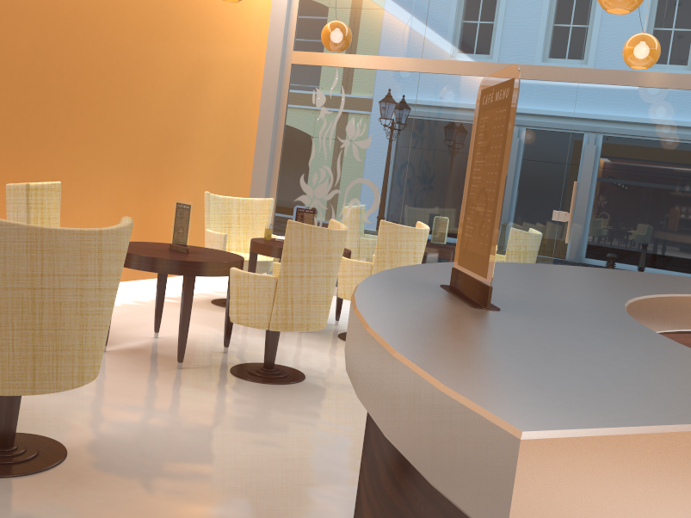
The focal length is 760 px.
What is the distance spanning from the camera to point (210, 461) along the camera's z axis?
11.0ft

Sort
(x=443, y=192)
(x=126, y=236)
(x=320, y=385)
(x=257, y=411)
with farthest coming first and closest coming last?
(x=443, y=192), (x=320, y=385), (x=257, y=411), (x=126, y=236)

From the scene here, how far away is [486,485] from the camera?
0.66 meters

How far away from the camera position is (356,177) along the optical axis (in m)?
8.30

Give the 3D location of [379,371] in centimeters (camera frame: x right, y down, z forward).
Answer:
(4, 13, 91)

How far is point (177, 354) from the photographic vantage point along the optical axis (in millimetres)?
4771

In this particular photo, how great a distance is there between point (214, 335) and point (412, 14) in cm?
417

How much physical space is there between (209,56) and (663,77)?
4390mm

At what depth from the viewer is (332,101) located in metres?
8.38

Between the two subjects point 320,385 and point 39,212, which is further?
point 39,212

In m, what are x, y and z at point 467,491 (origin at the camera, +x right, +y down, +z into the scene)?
(0.11, 0.21, 0.68)

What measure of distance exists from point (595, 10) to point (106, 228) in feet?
19.1

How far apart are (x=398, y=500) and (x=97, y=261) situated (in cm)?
224

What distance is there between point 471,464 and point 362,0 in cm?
807

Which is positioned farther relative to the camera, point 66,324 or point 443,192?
point 443,192

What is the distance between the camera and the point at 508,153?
1.25 metres

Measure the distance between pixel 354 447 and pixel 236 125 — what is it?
5.29m

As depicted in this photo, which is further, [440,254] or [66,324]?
[440,254]

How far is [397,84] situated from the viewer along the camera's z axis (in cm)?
805

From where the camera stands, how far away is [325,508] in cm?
302

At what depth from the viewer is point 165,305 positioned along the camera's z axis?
6.76 meters

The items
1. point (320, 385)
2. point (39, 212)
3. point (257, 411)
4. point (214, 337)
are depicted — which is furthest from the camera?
point (214, 337)

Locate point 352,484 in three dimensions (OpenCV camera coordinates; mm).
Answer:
(30, 965, 3281)
